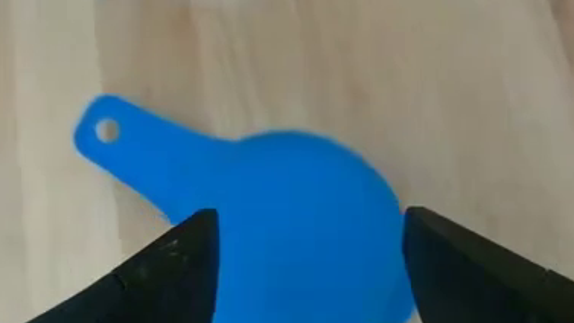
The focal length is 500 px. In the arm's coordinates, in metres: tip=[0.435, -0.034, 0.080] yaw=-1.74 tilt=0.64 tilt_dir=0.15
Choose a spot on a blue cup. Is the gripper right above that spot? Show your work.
Blue cup: pixel (280, 239)
Spot straight below the gripper: (332, 248)
Error right in the image ≈ -0.015 m
Error up in the image ≈ 0.003 m
Image right, in the arm's axes = (cos(yaw), sin(yaw)) = (cos(-1.74), sin(-1.74)) = (-0.168, -0.986)
Image up, in the arm's axes = (-sin(yaw), cos(yaw)) = (0.986, -0.168)
Move = error right · image right + error up · image up = -0.015 · (-0.168, -0.986) + 0.003 · (0.986, -0.168) = (0.005, 0.014) m
Target = tip + move = (0.435, -0.034) + (0.005, 0.014) = (0.440, -0.020) m
Length of the move = √(0.005² + 0.014²) = 0.015 m
Lined up (within 0.02 m)? 0.015 < 0.02, so yes
